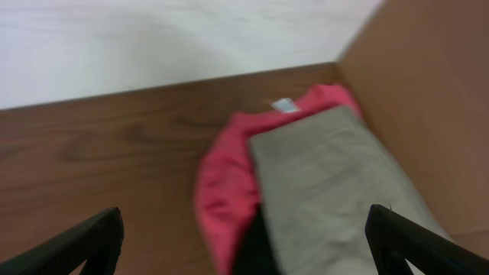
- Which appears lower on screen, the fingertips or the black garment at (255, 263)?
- the black garment at (255, 263)
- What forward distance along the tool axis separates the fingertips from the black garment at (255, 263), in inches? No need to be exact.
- 6 in
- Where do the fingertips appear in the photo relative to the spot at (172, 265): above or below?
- above
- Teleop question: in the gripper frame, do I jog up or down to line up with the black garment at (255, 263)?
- down
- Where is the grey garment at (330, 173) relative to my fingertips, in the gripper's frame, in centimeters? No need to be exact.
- 14 cm right; 15 cm down; 27 cm forward
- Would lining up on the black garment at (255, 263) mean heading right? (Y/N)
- Y
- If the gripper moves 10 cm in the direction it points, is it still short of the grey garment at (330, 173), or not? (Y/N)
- Y
